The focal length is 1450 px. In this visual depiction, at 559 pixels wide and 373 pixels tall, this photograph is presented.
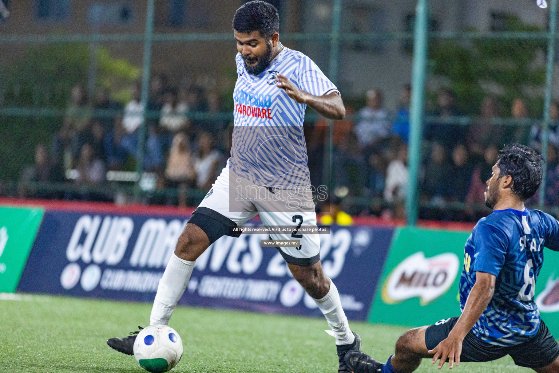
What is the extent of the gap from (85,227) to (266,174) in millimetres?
9344

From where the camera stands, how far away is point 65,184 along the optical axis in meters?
22.0

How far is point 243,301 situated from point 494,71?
850 cm

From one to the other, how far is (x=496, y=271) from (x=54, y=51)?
19304 millimetres

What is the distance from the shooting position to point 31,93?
2398cm

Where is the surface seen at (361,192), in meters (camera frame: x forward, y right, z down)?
(19.97, 1.12, 0.09)

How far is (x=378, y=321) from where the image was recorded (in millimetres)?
16250

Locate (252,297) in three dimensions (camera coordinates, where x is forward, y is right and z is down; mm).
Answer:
(17406, -325, 1332)

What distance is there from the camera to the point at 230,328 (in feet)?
47.0

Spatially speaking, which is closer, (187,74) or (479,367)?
(479,367)

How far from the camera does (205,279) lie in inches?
706

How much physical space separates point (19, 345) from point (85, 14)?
4174cm

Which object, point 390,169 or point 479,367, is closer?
point 479,367

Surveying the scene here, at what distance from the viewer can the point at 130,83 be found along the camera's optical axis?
3300cm

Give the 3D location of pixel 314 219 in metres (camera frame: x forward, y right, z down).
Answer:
(9.91, 0.24, 0.23)

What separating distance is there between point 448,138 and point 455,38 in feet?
4.89

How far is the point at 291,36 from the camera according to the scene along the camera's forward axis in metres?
19.7

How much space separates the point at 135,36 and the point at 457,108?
492cm

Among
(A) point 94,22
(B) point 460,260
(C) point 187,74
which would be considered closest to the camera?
(B) point 460,260

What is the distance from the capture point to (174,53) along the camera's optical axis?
45500mm

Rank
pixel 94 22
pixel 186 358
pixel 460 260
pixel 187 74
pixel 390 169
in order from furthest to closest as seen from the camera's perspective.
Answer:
1. pixel 94 22
2. pixel 187 74
3. pixel 390 169
4. pixel 460 260
5. pixel 186 358

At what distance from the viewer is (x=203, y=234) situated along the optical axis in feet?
31.4
